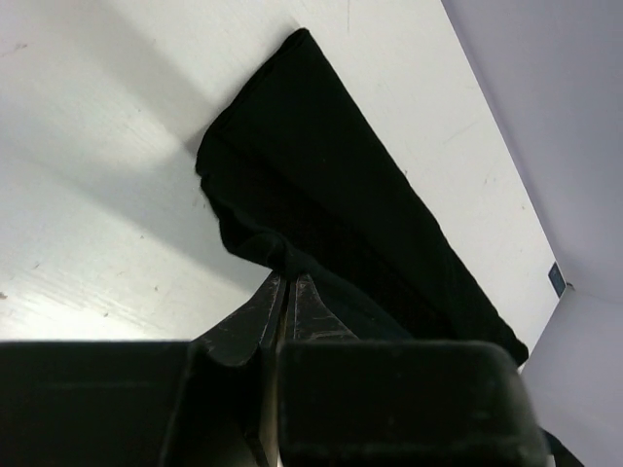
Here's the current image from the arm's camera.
Query: For this image, determine the depth of point (246, 211).
Result: 35.5 cm
Query: From where this photo was taken, how far away is point (132, 293)?
Result: 31.8 cm
Query: What depth would a depth sensor at the camera report for point (202, 91)?
Result: 31.3 cm
Query: How far from the camera would you say point (458, 406) is?
Result: 3.0 cm
Query: What distance separates point (364, 161) from the camera?
Result: 42.0 cm
